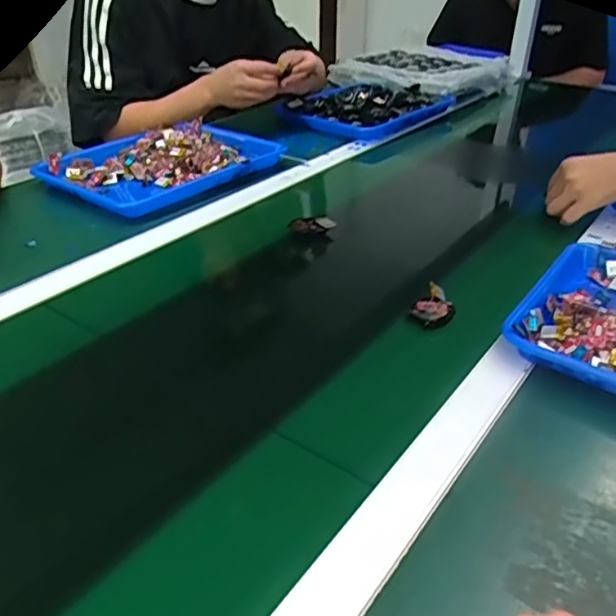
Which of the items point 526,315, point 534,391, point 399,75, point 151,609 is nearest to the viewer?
point 151,609

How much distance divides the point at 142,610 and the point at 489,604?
0.25m

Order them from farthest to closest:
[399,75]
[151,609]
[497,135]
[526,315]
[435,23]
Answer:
[435,23] → [497,135] → [399,75] → [526,315] → [151,609]

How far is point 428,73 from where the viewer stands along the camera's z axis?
1.32m

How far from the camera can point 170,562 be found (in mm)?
455

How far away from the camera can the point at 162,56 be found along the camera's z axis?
111.7cm

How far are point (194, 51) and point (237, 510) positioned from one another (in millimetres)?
985

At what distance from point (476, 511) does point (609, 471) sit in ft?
0.38

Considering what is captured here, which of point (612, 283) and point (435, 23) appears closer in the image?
point (612, 283)

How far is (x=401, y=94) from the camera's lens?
1176 mm

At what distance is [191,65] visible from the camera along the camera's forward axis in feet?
3.86

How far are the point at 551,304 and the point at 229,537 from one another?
0.37 meters

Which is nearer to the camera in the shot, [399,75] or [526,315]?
[526,315]

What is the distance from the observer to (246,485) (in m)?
0.46

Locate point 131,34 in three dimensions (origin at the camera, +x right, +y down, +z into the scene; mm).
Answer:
(-312, -482, 1058)

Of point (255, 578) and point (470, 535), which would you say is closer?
point (470, 535)

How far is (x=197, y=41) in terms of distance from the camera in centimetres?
117.4

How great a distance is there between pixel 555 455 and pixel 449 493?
0.322 ft

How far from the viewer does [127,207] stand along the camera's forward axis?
789 millimetres

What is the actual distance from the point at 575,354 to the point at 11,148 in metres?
2.06

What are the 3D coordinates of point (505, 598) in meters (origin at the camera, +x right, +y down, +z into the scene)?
(0.117, 0.172, 0.355)

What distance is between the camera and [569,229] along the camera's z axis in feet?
2.55

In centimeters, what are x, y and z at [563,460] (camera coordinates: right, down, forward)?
(19.1, 11.4, 44.9)
